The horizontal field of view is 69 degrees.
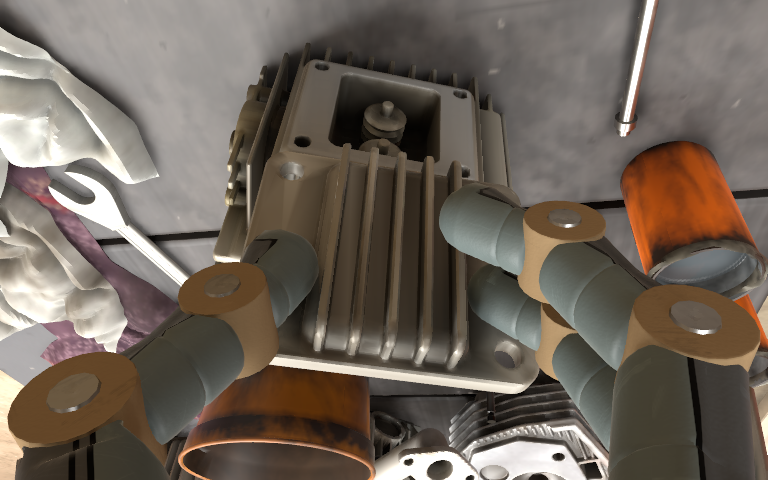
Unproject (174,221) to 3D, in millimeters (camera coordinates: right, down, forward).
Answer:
(-121, -11, 323)

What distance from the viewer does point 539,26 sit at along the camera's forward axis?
217 mm

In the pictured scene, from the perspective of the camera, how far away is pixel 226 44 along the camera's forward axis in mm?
233

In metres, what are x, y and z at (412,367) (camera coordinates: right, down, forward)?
(0.006, 0.026, 0.116)

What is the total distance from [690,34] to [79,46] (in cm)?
25.0

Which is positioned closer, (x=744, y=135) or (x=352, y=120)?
(x=352, y=120)

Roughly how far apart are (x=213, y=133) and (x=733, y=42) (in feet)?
0.741

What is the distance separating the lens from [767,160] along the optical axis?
0.258m

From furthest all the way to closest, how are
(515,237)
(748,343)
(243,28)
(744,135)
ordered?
(744,135) > (243,28) > (515,237) > (748,343)

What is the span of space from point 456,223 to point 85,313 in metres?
0.340

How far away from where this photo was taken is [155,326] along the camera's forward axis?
38.7cm

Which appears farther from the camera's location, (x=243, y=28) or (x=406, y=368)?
(x=243, y=28)

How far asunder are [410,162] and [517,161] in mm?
102

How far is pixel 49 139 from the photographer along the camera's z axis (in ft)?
0.828

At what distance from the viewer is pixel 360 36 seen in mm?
226

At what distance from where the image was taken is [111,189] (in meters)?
0.301

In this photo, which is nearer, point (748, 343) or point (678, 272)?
point (748, 343)

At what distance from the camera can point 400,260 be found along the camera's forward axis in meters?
0.119

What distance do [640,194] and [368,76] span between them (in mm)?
133

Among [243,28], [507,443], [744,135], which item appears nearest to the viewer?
[243,28]

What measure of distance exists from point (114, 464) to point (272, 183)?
83mm

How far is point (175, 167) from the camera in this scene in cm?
28.9

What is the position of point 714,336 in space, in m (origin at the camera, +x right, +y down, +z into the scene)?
(0.041, 0.012, 0.069)
